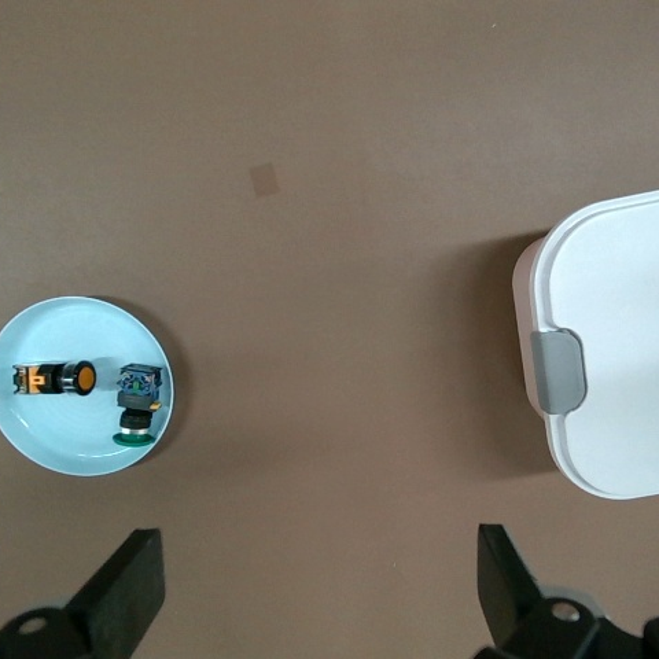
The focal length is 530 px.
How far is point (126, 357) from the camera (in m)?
0.539
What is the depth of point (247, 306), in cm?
53.6
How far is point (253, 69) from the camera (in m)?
0.501
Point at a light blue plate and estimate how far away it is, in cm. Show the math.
Position in the image: (65, 431)
Edges: (12, 319), (146, 453)
Size in the image = sqrt((146 - 12)^2 + (453 - 319)^2) = 190 px
True size: about 18.5 cm
Depth = focal length * true size / size in the image = 530 * 18.5 / 190 = 51.6 cm
